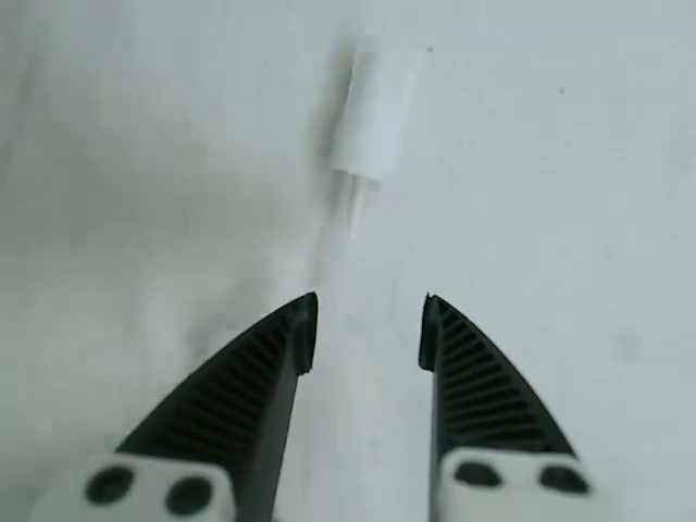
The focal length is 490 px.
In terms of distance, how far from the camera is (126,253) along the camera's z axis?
18.3cm

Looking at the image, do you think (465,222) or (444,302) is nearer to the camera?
(444,302)

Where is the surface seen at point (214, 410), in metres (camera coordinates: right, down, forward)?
(-0.027, 0.028, 0.092)

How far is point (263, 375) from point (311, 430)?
106 mm

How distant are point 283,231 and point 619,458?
0.552 ft

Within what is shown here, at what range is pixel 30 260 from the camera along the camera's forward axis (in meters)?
0.182

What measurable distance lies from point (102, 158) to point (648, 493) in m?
0.258

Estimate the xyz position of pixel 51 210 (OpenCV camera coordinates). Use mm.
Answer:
(-112, -18, 179)

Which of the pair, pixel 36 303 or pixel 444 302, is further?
pixel 36 303

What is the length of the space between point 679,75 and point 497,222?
0.267ft

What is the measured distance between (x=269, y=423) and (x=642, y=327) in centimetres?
16.3

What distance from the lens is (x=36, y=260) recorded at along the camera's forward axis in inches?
7.17

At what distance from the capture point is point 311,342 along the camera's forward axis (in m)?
0.129

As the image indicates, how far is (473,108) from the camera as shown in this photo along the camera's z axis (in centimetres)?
17.5

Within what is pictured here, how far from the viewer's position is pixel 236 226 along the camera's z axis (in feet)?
0.597

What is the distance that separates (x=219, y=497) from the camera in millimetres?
71

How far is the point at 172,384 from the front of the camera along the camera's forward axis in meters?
0.194

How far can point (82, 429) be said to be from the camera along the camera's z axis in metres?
0.196

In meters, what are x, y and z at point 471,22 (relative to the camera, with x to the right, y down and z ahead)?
(0.039, -0.082, 0.170)

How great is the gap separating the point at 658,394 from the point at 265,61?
200 millimetres
